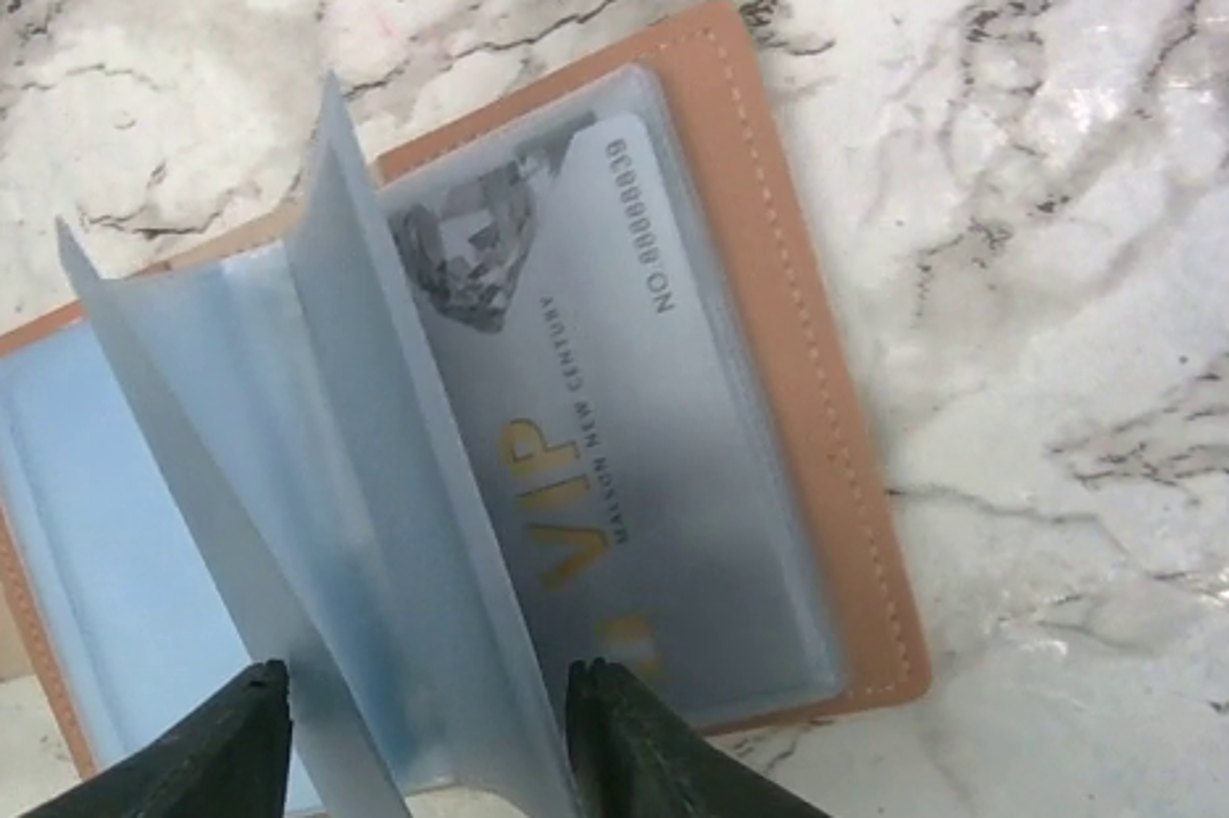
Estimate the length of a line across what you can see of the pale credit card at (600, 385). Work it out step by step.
True size ≈ 9.5 cm
Edges: (513, 132), (716, 721)
Size in the image = √((716 - 513)² + (721 - 132)²) = 623 px
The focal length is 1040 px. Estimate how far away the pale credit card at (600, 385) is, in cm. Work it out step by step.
Distance from the camera = focal length · true size / size in the image = 1040 · 9.5 / 623 = 15.9 cm
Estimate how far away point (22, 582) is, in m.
0.200
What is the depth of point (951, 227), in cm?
14.4
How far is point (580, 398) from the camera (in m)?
0.157
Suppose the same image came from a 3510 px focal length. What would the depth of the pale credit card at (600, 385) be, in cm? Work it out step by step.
Distance from the camera = focal length · true size / size in the image = 3510 · 9.5 / 623 = 53.5 cm
